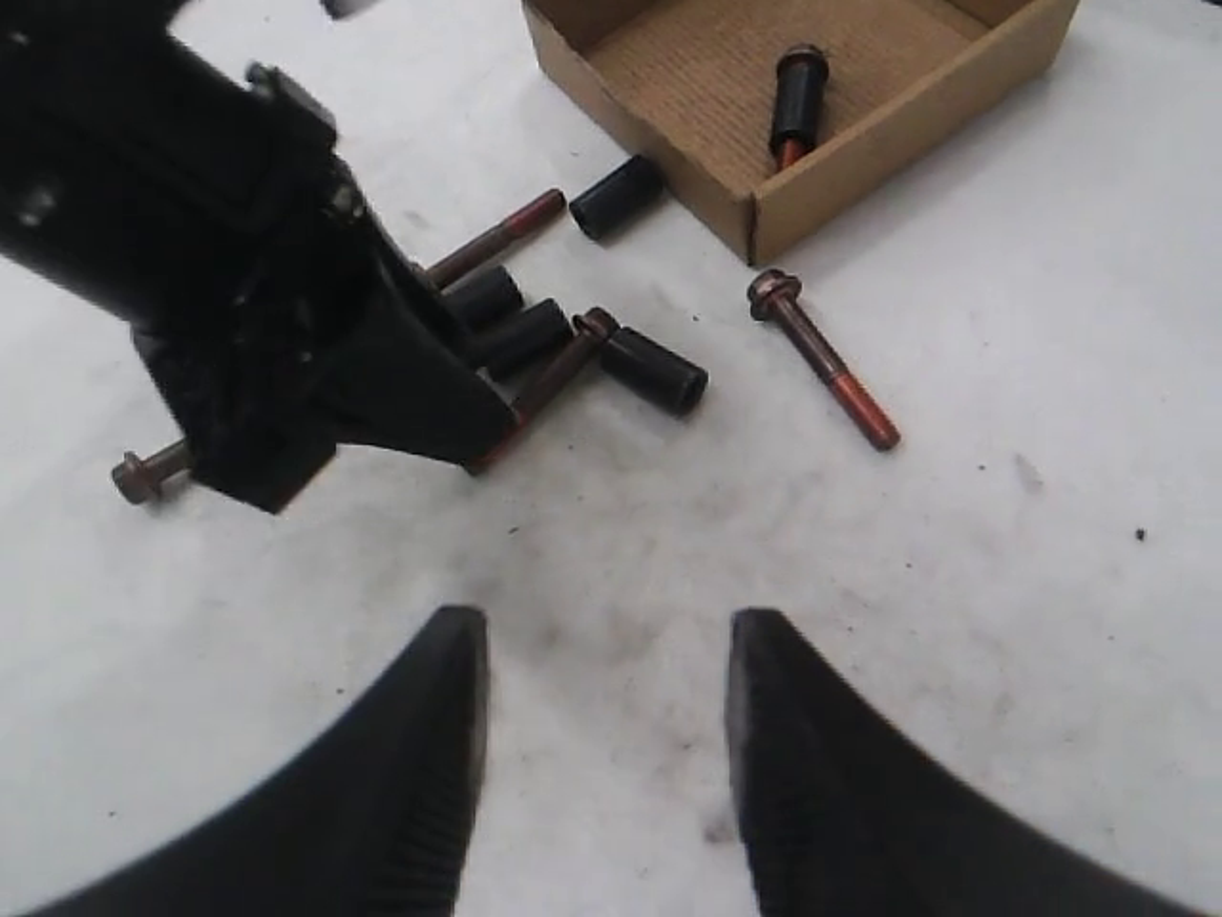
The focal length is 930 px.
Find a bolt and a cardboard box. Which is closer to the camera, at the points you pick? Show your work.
Bolt: at (774, 295), depth ~ 32.4 cm
Cardboard box: at (676, 75), depth ~ 40.0 cm
Comparison: 32.4 < 40.0
Closer: bolt
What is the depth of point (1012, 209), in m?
0.343
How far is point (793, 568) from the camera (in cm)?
29.1
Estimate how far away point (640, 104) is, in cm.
39.5
